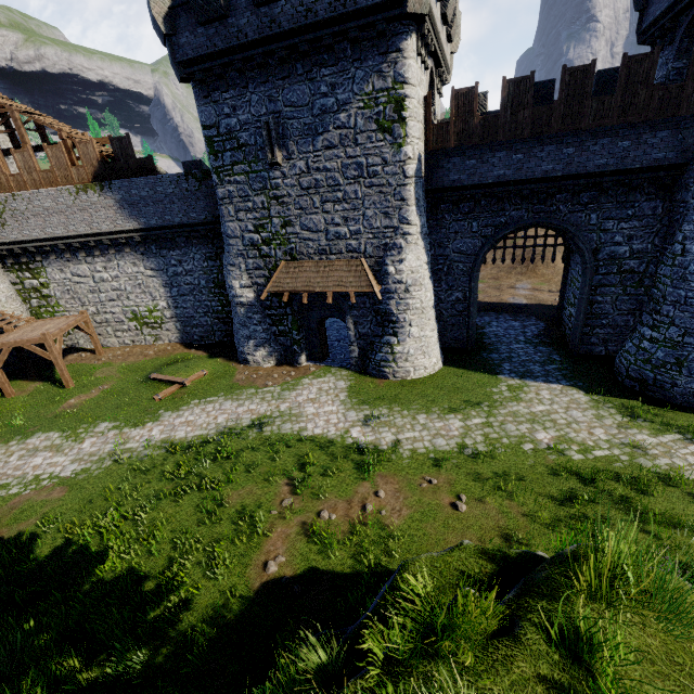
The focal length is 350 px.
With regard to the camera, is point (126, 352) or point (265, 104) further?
point (126, 352)

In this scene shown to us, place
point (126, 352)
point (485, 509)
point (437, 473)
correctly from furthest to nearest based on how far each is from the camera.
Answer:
1. point (126, 352)
2. point (437, 473)
3. point (485, 509)

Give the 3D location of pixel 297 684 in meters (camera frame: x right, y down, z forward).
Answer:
(-0.67, 4.60, 4.73)

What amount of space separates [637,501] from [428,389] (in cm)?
801

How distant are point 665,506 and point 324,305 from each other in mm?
14694

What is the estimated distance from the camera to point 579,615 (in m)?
4.25

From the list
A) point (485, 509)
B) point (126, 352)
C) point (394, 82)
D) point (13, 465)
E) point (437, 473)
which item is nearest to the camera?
point (485, 509)

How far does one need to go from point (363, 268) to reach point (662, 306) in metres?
11.8

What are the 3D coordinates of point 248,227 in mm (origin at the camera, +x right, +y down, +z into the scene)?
(-4914, -6000, 17375)

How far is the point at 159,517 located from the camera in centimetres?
1080

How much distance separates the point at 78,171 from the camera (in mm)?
19641

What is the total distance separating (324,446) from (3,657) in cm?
909

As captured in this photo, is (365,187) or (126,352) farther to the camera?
(126,352)

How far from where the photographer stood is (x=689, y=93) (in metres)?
12.3

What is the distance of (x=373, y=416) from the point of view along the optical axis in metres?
14.5

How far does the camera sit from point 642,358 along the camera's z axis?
46.2 ft

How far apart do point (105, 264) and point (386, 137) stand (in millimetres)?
18648

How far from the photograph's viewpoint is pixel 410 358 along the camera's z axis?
1667 cm

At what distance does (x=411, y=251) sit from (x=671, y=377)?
36.7ft

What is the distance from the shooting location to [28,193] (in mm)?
19719

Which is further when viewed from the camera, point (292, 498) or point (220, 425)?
point (220, 425)

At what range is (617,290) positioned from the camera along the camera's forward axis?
1606cm

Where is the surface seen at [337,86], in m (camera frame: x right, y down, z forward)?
(-0.36, -10.20, 13.57)
